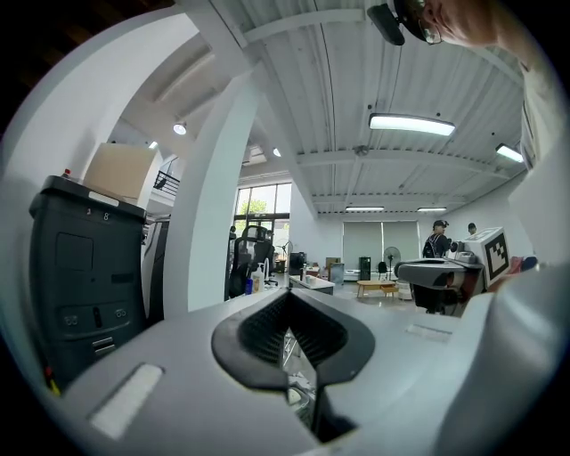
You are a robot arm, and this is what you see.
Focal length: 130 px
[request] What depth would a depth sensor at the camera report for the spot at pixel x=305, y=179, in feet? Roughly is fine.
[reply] About 10 ft.
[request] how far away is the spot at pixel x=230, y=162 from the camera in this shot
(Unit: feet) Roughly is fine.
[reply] About 2 ft.
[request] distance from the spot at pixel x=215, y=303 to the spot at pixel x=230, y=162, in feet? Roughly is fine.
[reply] About 2 ft.
